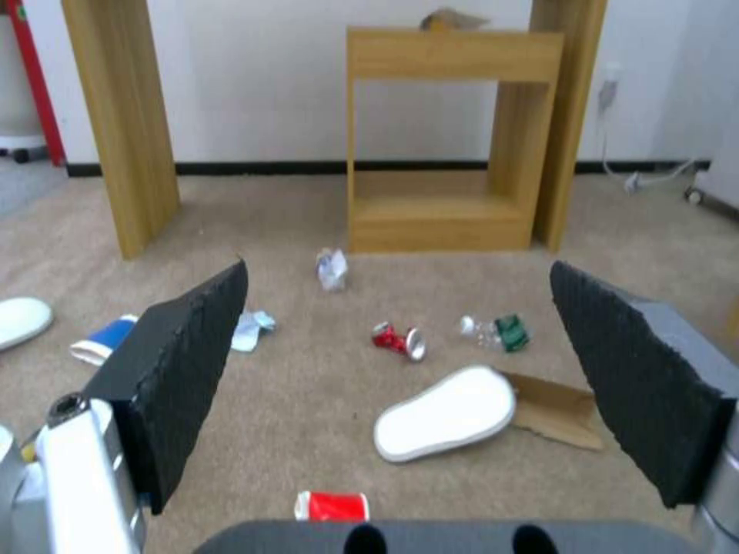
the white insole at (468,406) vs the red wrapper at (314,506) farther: the white insole
